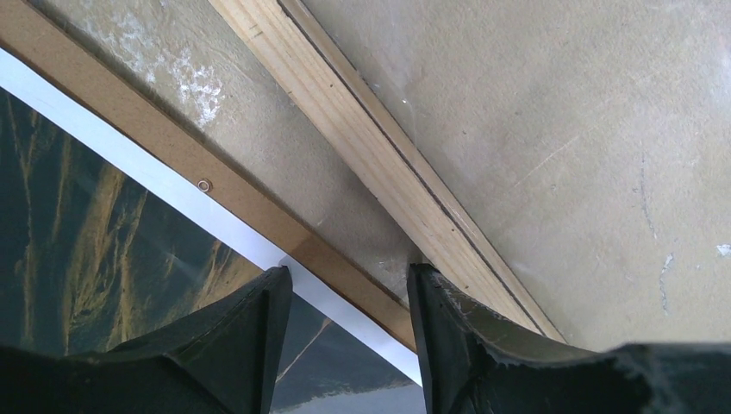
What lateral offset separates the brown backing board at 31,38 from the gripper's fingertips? Left 102 millimeters.
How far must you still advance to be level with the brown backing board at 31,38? 40 millimeters.
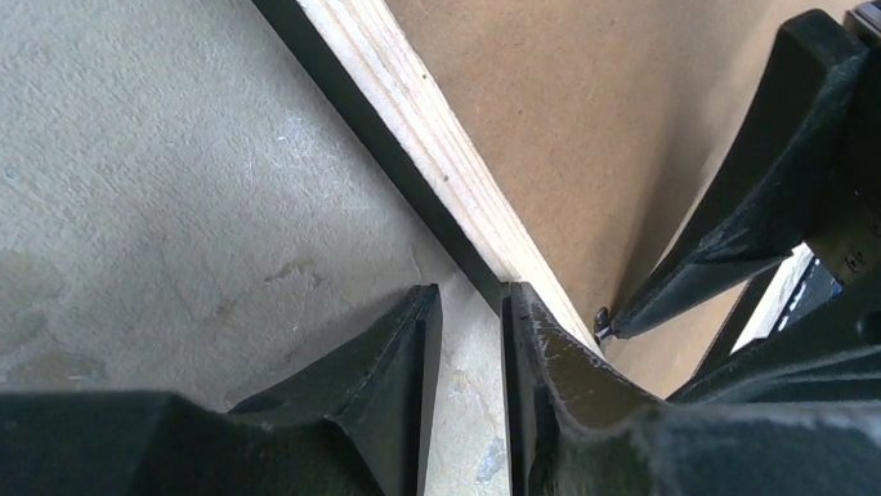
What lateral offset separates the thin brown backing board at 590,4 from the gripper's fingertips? Right 34 millimeters.
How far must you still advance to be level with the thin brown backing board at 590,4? 71 millimeters.
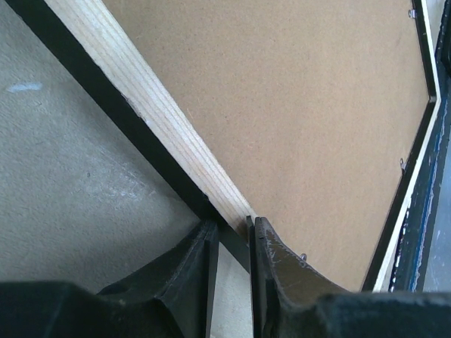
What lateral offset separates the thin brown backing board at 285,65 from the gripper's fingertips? Right 27 millimeters.
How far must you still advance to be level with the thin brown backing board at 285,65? 85 millimeters.
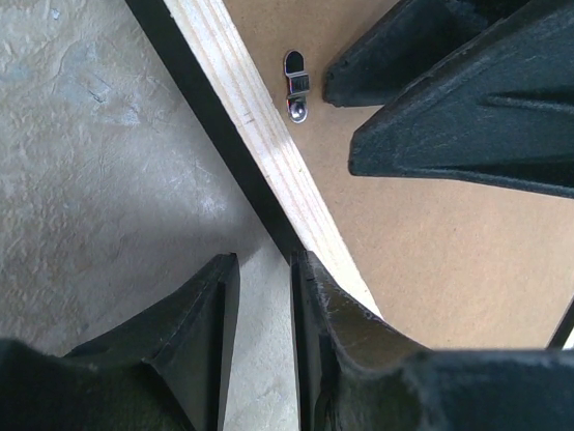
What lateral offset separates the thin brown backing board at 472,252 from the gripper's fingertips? Right 108 millimeters.
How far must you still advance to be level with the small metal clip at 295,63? 45 millimeters.
